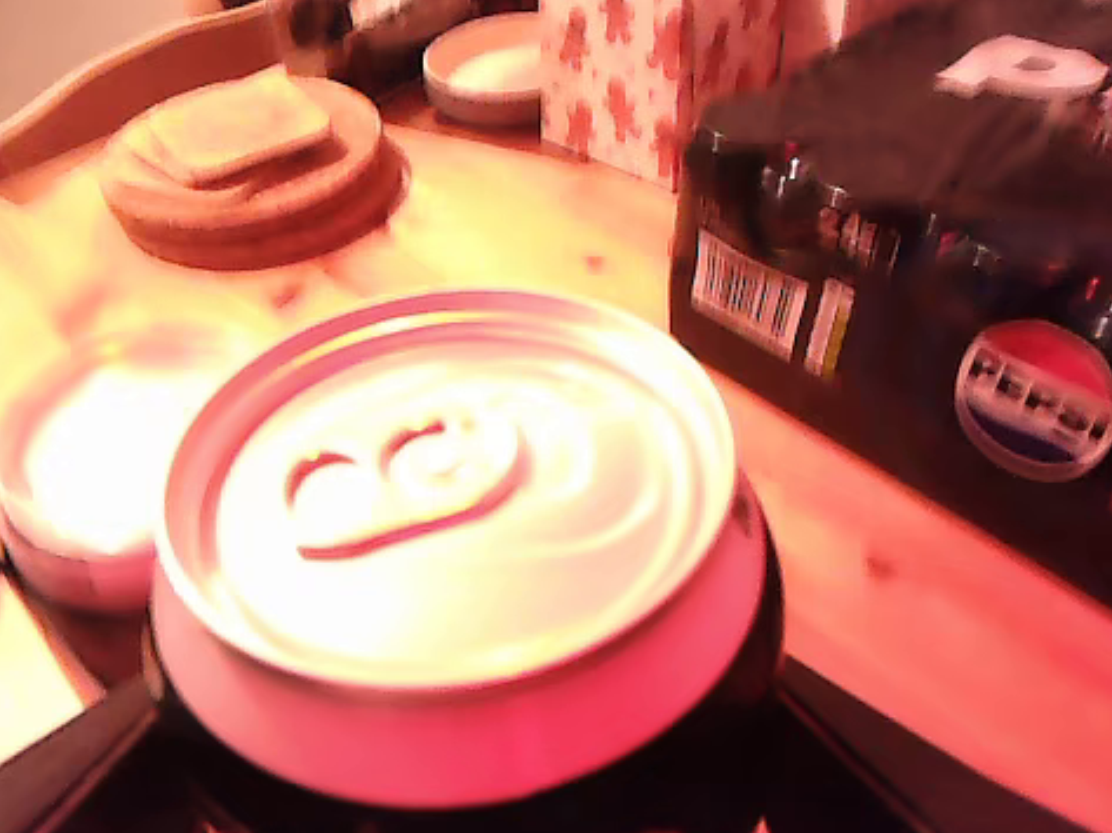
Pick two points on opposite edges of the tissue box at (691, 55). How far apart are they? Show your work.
Actual size: about 14.2 cm
Edges: (540, 47), (777, 61)
Apparent size = sqrt((777 - 540)^2 + (61 - 47)^2) = 237 px
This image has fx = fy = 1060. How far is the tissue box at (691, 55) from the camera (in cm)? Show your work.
Distance = focal length * actual size / apparent size = 1060 * 14.2 / 237 = 63.5 cm
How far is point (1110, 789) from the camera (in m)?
0.359
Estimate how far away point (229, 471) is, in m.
0.105
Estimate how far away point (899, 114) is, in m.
0.453
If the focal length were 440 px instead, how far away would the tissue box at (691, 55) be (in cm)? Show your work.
Distance = focal length * actual size / apparent size = 440 * 14.2 / 237 = 26.4 cm
